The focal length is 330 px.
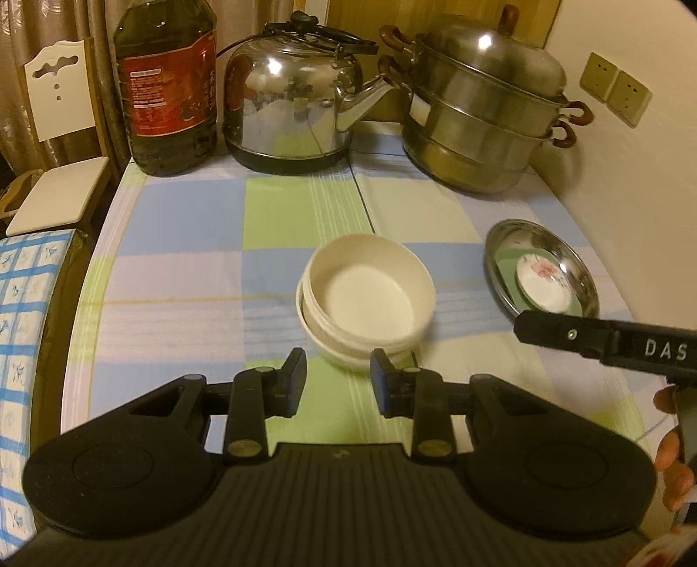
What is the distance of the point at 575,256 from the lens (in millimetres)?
425

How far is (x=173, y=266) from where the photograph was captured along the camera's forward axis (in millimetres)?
358

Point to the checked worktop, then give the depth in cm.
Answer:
(196, 279), 35.3 cm

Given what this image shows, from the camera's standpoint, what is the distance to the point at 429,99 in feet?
1.426

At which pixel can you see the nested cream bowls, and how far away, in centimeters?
[366,301], 32.9 centimeters

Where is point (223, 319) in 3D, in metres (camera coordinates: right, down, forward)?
(-0.125, 0.046, 0.330)

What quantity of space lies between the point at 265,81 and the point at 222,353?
35.4cm

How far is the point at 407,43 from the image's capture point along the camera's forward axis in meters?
0.434

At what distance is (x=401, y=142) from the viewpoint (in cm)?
59.6

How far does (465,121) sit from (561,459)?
18.97 inches

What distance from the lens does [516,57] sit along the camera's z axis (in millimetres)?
335

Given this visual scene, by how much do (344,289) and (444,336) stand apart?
0.130 m

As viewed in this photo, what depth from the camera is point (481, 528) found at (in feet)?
0.121

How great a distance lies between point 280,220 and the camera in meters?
0.430

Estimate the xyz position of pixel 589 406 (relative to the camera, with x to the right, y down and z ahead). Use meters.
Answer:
(0.328, 0.172, 0.308)

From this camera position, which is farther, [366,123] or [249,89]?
[366,123]

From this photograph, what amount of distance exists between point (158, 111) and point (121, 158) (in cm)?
108.0

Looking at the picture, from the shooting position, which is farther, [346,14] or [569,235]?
[569,235]

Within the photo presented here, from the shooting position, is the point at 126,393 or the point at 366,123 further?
the point at 366,123
